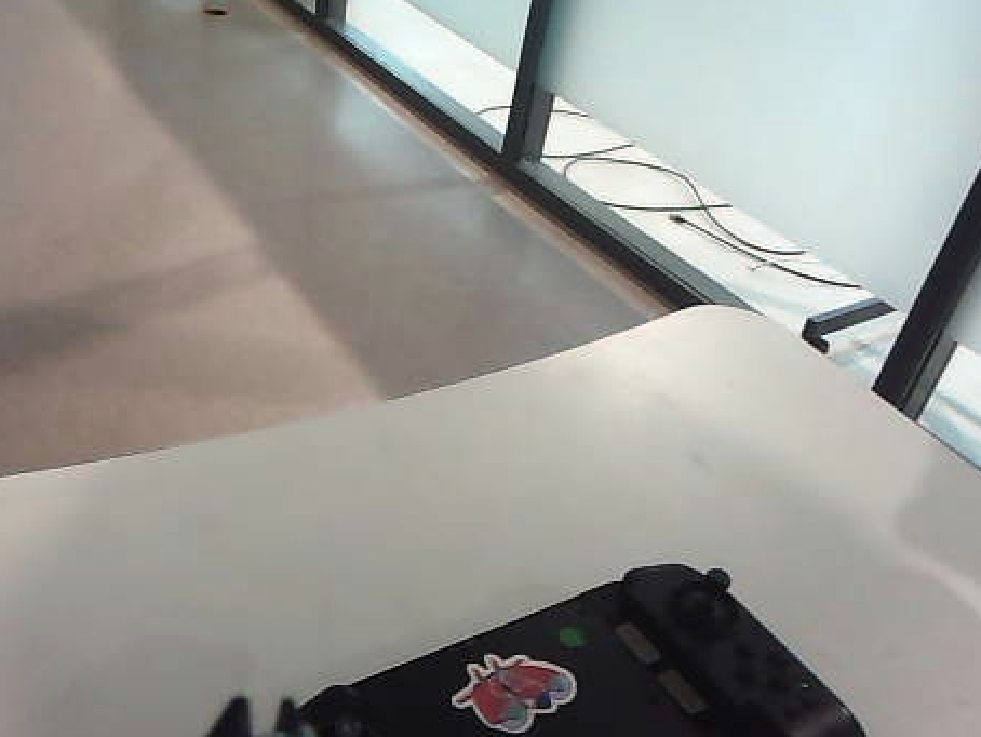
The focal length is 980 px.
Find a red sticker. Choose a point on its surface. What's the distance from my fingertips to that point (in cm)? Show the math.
Where the fingertips would meet: at (257, 736), depth ≈ 9.5 cm
Red sticker: at (519, 688), depth ≈ 38.4 cm
Ahead = object depth - fingertip depth = 38.4 - 9.5 = 28.9 cm
Right of the fingertips ≈ 7.4 cm
Down from the fingertips ≈ 9.7 cm
Total distance = √(ahead² + right² + down²) = √(28.9² + 7.4² + 9.7²) = 31.4 cm
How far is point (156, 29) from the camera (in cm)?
309.9
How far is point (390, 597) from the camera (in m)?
0.45
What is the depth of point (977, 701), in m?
0.44
